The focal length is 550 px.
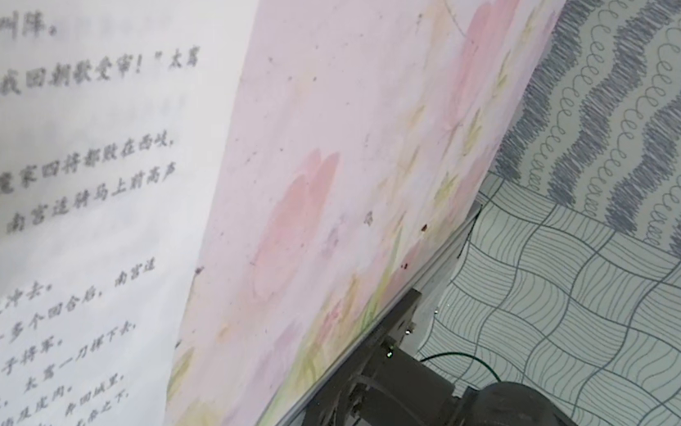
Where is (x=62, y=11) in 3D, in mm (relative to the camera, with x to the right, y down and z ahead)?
(-44, -30, 78)

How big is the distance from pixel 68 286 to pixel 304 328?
19.2 cm

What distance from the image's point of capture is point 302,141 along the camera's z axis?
18.4cm

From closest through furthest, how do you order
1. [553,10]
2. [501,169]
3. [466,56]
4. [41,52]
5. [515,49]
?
1. [41,52]
2. [466,56]
3. [515,49]
4. [553,10]
5. [501,169]

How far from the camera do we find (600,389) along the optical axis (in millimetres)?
732

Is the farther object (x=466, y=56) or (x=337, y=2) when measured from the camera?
(x=466, y=56)

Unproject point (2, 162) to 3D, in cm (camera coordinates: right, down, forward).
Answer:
(-5.7, -0.8, 8.2)

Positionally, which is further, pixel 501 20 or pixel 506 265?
pixel 506 265

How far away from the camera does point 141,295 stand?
0.138m

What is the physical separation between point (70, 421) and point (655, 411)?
70.1cm

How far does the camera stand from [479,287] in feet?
2.458

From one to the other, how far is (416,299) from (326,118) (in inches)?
14.37

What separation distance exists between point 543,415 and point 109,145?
41.2 cm

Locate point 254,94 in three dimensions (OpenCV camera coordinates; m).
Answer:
(-0.023, -0.029, 0.144)

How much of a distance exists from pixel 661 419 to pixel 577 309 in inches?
4.87

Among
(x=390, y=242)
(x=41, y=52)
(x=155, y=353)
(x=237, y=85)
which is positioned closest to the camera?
(x=41, y=52)

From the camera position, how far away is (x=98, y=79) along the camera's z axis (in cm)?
9.2

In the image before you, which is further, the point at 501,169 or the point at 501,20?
the point at 501,169

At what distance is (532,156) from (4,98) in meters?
0.646

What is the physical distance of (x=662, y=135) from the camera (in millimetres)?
623

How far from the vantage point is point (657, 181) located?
25.14 inches

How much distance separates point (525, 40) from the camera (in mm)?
468

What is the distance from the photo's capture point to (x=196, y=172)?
0.438 ft
